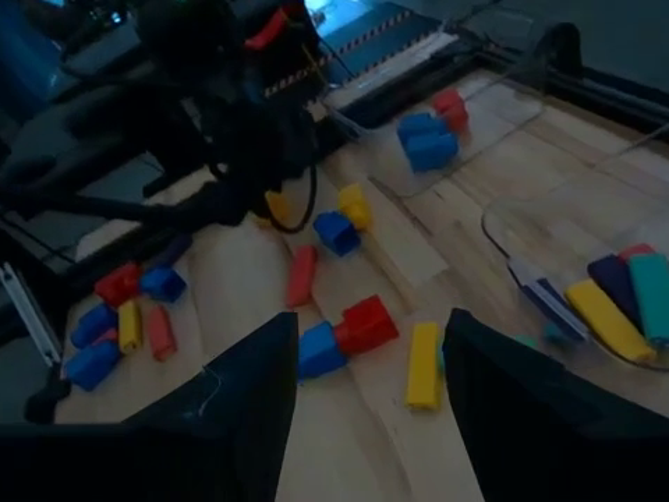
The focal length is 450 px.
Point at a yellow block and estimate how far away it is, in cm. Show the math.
Position in the image: (609, 322)
Opposite edges: (575, 284), (642, 360)
Size in the image = sqrt((642 - 575)**2 + (360 - 284)**2) = 101 px
Physical size ~ 7.4 cm
Depth = focal length * physical size / size in the image = 450 * 7.4 / 101 = 33.0 cm
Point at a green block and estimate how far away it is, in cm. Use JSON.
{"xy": [665, 326], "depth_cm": 30.2}
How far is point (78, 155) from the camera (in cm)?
93.4
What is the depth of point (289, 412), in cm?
9.5
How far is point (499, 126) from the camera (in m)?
0.570
